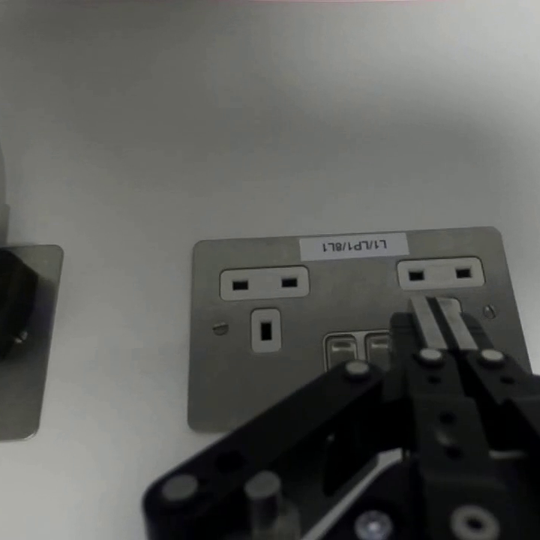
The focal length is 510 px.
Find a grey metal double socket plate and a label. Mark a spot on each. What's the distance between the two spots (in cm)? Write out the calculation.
Grey metal double socket plate: at (239, 377), depth ~ 21.7 cm
Label: at (353, 246), depth ~ 24.3 cm
Gap across the image ~ 7.5 cm
Depth gap = 24.3 - 21.7 = 2.6 cm
Total distance = sqrt(gap across the image**2 + depth gap**2) = sqrt(7.5**2 + 2.6**2) = 7.9 cm
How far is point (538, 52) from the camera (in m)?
0.29
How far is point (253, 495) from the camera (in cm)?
8.4
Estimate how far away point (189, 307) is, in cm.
22.9
